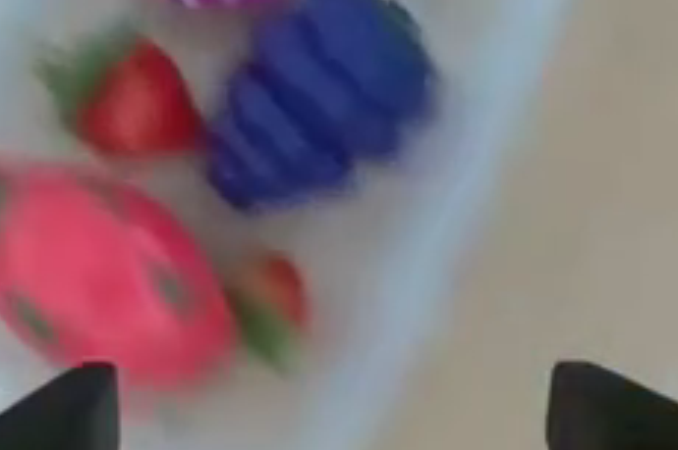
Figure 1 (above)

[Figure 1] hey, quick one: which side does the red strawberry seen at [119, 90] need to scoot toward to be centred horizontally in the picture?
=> right
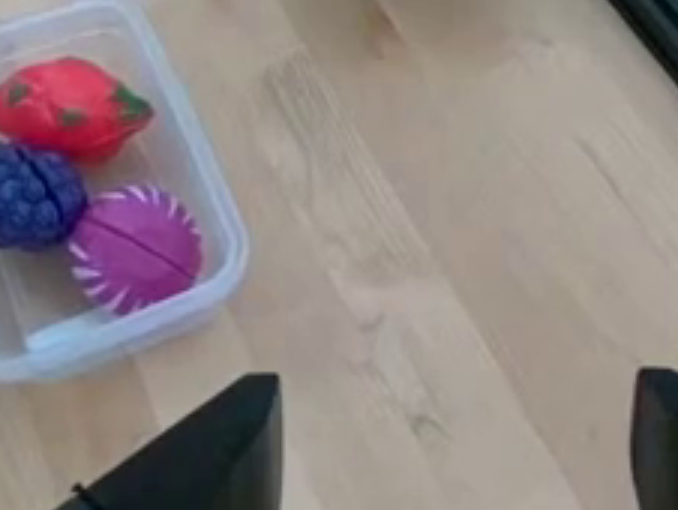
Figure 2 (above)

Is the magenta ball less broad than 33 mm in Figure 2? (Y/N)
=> N
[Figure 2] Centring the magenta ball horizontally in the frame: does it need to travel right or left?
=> right
